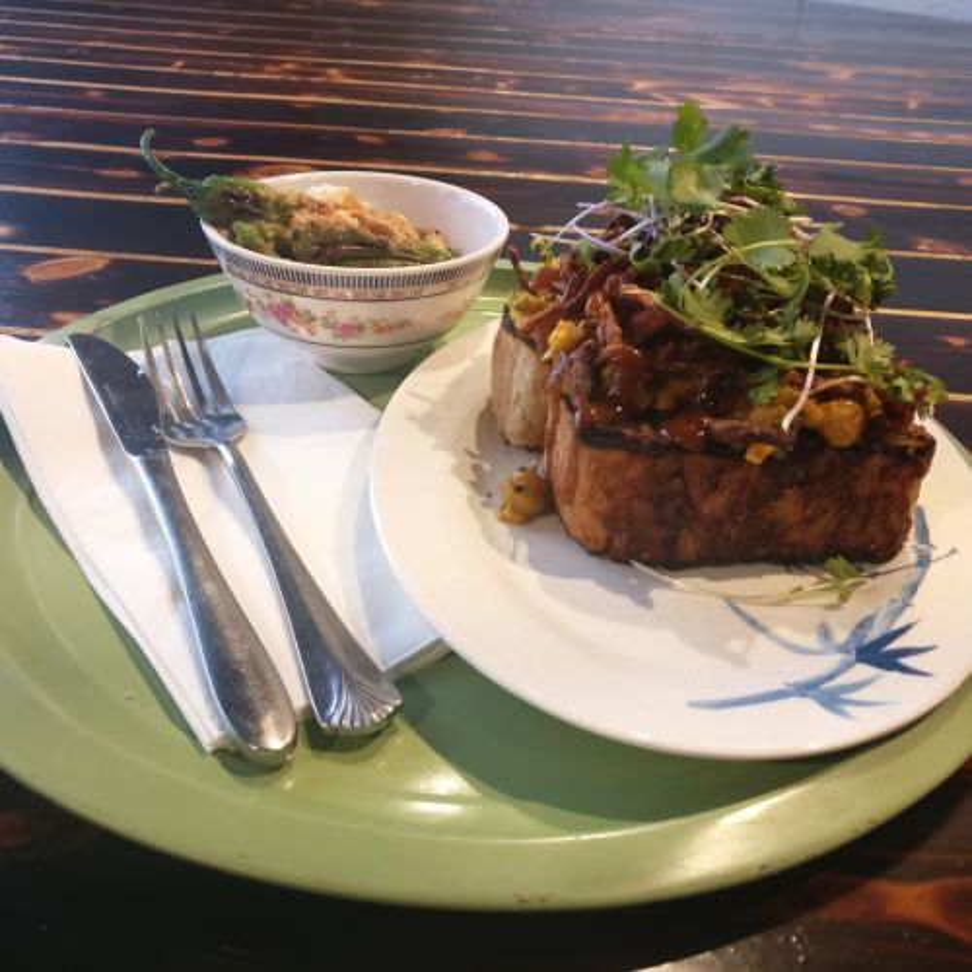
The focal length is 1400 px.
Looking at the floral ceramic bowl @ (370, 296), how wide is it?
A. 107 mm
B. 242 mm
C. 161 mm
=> A
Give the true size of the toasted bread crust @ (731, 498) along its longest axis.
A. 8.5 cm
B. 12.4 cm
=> B
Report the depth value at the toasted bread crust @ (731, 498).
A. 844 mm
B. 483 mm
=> B
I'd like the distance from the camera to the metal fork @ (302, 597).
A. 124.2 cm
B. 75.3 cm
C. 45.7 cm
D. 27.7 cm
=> C
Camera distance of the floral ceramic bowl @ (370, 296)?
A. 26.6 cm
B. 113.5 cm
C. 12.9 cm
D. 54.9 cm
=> D
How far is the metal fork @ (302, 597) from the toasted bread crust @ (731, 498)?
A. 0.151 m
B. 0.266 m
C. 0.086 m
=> A
